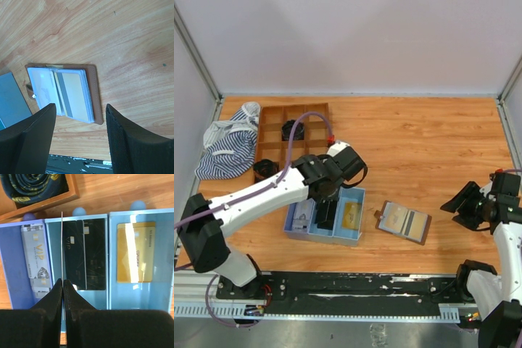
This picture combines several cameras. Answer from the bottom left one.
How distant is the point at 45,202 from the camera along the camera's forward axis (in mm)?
213

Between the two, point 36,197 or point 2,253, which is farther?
point 2,253

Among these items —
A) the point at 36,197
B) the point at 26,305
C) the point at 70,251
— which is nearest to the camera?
the point at 36,197

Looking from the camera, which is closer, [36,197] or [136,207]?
[36,197]

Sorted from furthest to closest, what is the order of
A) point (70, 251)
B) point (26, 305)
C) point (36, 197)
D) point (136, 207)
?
point (26, 305)
point (70, 251)
point (136, 207)
point (36, 197)

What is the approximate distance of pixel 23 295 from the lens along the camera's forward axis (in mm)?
267

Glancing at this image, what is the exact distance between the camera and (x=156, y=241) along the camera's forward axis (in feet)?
0.81

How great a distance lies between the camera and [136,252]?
0.26 meters

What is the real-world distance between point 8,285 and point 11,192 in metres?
0.13

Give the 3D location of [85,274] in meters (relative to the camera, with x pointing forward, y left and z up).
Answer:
(0.256, 0.003, -0.022)

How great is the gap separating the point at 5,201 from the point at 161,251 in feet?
0.84

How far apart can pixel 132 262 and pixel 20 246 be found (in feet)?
0.61

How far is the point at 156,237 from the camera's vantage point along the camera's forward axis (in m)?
0.24

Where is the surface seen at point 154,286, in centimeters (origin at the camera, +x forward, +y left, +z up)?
(26.1, -10.1, -4.0)

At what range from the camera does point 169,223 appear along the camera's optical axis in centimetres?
20.5

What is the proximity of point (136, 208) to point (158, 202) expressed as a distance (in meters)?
0.05

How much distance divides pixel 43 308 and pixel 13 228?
0.685 feet

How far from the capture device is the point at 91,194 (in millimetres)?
251

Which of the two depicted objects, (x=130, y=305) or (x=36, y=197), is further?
(x=130, y=305)

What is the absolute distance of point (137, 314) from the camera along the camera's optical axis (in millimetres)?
35

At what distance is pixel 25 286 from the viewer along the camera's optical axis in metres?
0.28

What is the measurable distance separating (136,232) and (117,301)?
4.68 inches

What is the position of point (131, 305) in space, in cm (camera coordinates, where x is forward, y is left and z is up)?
(28.9, -7.6, -7.7)
